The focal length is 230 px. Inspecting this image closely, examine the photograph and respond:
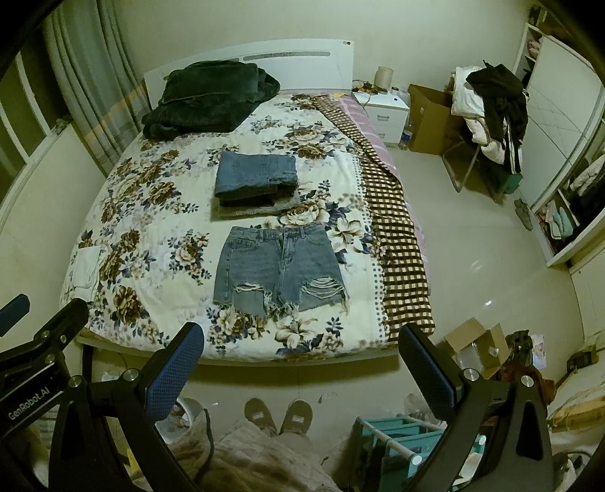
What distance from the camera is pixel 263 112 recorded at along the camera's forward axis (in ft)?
4.780

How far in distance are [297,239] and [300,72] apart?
1.675 meters

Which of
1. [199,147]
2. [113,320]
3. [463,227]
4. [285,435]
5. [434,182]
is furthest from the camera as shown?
[434,182]

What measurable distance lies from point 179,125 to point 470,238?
93.30 inches

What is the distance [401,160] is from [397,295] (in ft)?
5.489

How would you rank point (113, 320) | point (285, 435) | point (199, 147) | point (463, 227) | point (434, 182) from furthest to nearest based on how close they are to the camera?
point (434, 182) > point (463, 227) > point (199, 147) > point (285, 435) > point (113, 320)

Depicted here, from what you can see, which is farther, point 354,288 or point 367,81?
point 367,81

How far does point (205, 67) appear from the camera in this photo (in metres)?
1.267

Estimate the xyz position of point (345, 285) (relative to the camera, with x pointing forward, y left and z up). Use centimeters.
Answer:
(82.5, -16.0, -9.9)

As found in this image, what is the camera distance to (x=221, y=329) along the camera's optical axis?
782 millimetres

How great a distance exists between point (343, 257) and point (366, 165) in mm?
565

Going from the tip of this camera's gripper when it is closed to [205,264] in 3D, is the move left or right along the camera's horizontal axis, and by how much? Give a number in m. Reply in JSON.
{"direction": "left", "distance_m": 0.375}

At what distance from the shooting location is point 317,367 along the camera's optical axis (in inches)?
45.16

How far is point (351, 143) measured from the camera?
1217 millimetres

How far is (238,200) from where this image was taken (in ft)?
3.110

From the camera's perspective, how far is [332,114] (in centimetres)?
138.5

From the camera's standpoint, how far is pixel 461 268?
142.2cm

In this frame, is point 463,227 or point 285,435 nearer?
point 285,435

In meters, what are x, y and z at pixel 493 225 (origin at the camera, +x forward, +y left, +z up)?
(1.607, -1.787, 0.298)

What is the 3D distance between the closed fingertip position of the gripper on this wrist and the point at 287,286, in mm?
708

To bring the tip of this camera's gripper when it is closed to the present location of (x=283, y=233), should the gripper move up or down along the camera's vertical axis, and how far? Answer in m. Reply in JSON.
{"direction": "up", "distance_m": 0.132}

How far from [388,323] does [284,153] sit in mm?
980

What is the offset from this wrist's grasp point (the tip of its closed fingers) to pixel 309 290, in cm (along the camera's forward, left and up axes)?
(69.7, -3.0, -7.7)

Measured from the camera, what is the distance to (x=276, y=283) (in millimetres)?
839

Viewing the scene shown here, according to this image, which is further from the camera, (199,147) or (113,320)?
(199,147)

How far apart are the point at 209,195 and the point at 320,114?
0.966 metres

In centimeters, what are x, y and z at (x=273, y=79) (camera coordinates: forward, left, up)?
(154.6, 23.3, 151.0)
